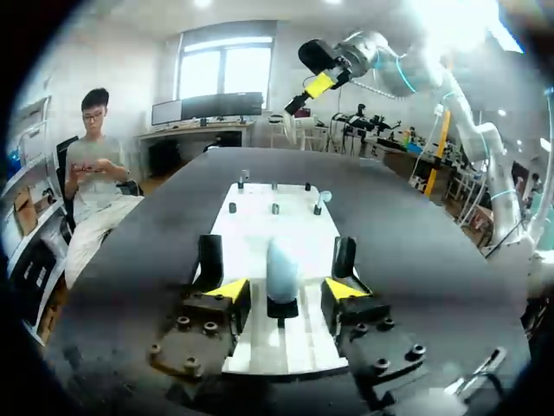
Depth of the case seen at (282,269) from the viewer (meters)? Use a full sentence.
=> Relative to the camera, the case seen at (282,269) sits at a depth of 0.105 meters.
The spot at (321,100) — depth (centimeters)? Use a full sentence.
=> Looking through the camera, the spot at (321,100) is about 224.0 centimeters away.
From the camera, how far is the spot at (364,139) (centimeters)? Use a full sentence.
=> Measured from the camera, the spot at (364,139) is 162.2 centimeters away.
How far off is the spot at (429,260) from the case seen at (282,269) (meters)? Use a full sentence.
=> As the crow flies, the case seen at (282,269) to the spot at (429,260) is 0.221 meters.
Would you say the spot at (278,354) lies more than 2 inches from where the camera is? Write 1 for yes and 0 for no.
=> 1
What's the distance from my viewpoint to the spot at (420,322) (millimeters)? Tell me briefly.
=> The spot at (420,322) sits 114 millimeters from the camera.
